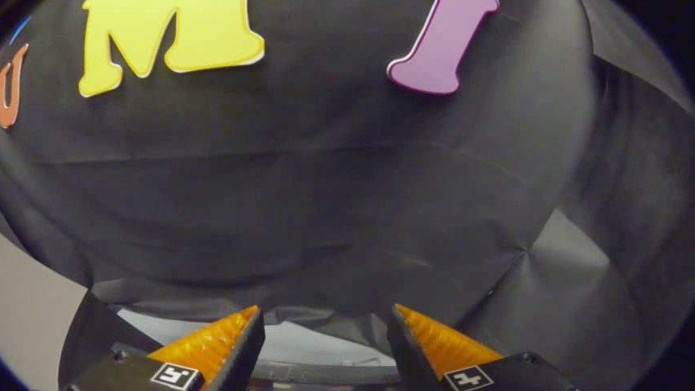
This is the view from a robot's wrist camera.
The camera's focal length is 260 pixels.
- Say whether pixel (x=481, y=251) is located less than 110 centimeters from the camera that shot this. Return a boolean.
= True
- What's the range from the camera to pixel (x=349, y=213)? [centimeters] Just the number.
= 53.8
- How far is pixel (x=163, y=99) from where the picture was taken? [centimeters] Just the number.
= 30.2
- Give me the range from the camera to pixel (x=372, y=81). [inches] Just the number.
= 13.5
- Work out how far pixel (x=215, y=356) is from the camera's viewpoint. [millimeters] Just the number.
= 77
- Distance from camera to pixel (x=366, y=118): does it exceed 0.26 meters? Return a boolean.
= True
